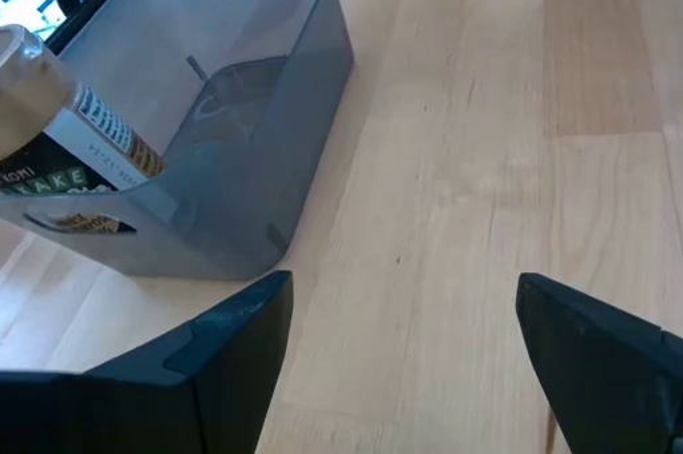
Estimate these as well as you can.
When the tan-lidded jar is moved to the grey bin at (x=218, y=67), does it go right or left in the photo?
right

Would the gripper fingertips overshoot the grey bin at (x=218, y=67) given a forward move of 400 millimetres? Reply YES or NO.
YES.

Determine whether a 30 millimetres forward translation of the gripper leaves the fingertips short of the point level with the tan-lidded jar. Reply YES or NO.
YES.

